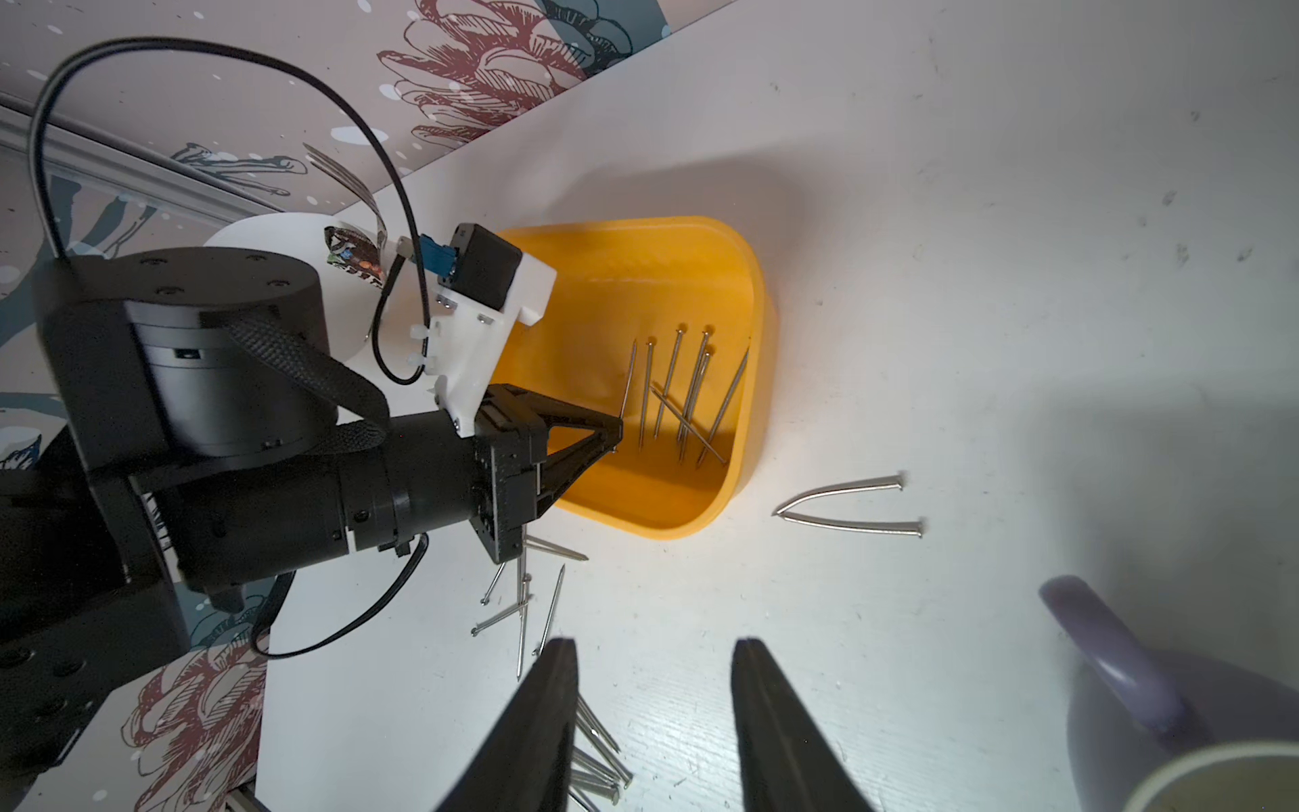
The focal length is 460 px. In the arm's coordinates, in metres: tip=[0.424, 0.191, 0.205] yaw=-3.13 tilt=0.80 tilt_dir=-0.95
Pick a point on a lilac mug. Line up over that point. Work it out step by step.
Lilac mug: at (1184, 729)
Where the gripper would land: (825, 549)
Gap right in the image ≈ 0.107 m
Gap up in the image ≈ -0.025 m
Image right, in the arm's axes = (cos(yaw), sin(yaw)) = (cos(-3.13), sin(-3.13)) = (-1.000, -0.012)
Image up, in the arm's axes = (-sin(yaw), cos(yaw)) = (0.012, -1.000)
Move = gap right * image right + gap up * image up = 0.107 * (-1.000, -0.012) + (-0.025) * (0.012, -1.000) = (-0.107, 0.024) m
Target = tip + move = (0.424, 0.191) + (-0.107, 0.024) = (0.317, 0.215) m
Distance to move = sqrt((-0.107)^2 + 0.024^2) = 0.110 m
Lined up before the move (within 0.02 m)? 0.110 >= 0.02, so no
